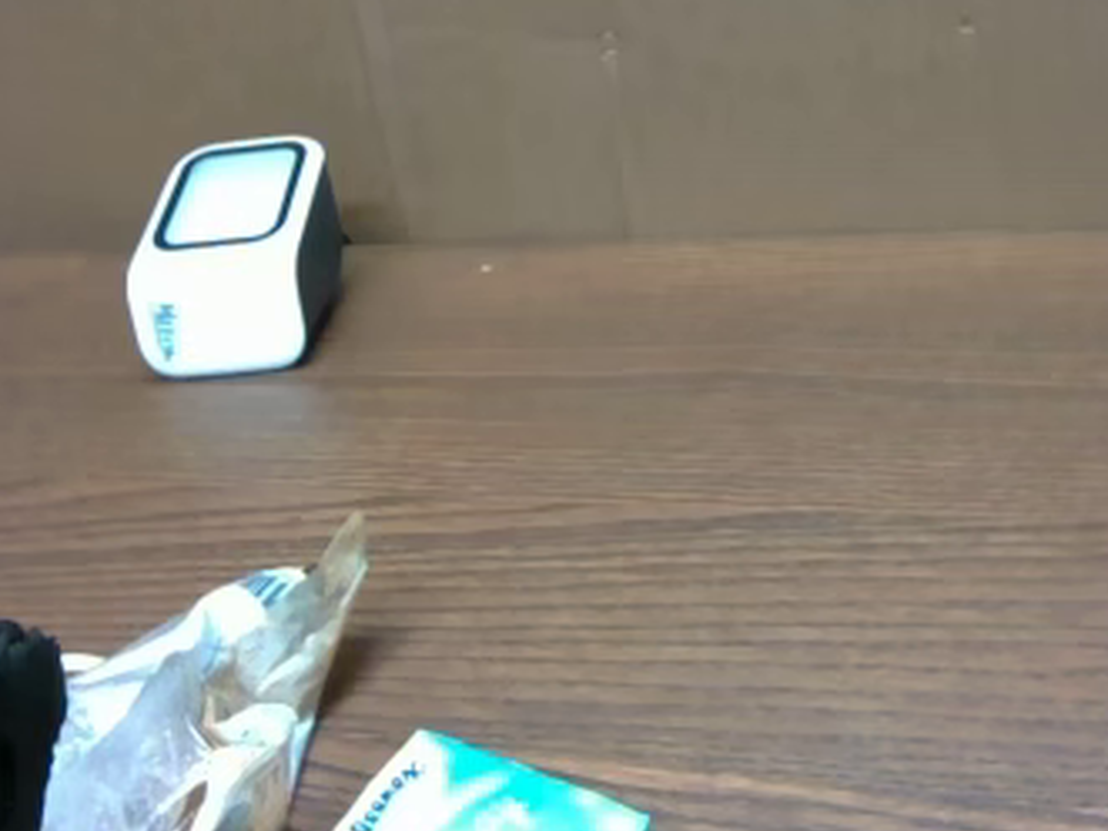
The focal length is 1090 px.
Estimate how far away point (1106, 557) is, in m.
0.361
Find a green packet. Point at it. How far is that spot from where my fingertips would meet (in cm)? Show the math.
Where the fingertips would meet: pixel (610, 683), depth ≈ 9.5 cm
Green packet: pixel (463, 822), depth ≈ 26.5 cm
Ahead = object depth − fingertip depth = 26.5 − 9.5 = 17.0 cm
Right of the fingertips ≈ -3.6 cm
Down from the fingertips ≈ 9.7 cm
Straight-line distance = √(ahead² + right² + down²) = √(17.0² + (-3.6)² + 9.7²) = 19.9 cm
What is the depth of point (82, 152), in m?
0.741
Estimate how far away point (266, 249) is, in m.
0.542
